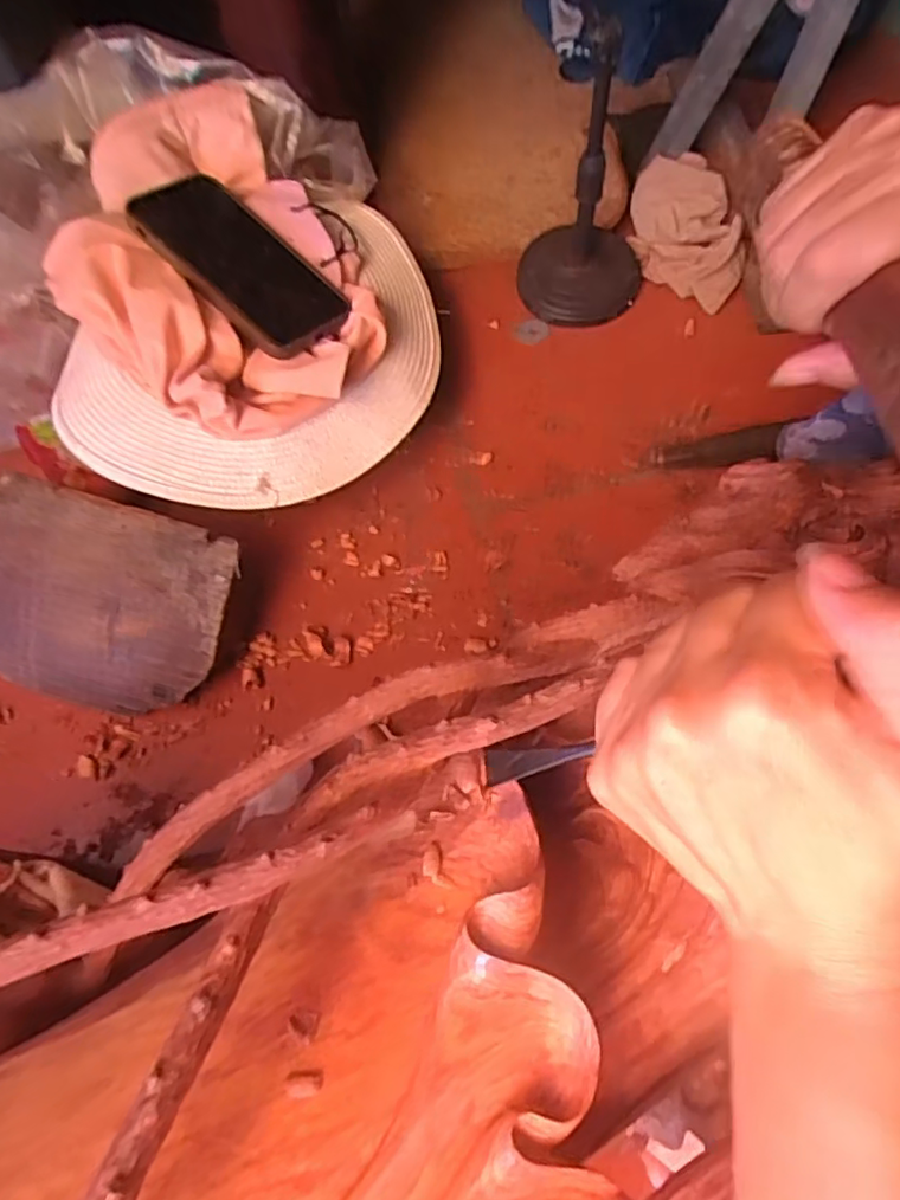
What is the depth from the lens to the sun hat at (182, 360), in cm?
53.2
